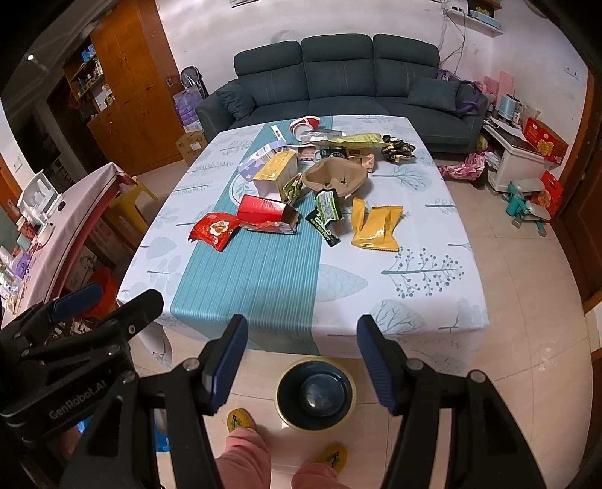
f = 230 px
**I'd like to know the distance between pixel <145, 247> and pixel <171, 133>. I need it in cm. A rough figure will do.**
approx. 214 centimeters

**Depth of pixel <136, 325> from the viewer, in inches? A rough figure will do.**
approx. 4 inches

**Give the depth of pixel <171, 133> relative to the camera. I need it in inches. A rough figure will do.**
approx. 72 inches

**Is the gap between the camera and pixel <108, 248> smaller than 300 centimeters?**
yes

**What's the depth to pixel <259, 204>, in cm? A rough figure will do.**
approx. 34 centimeters

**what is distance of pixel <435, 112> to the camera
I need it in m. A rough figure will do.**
approx. 1.14 meters

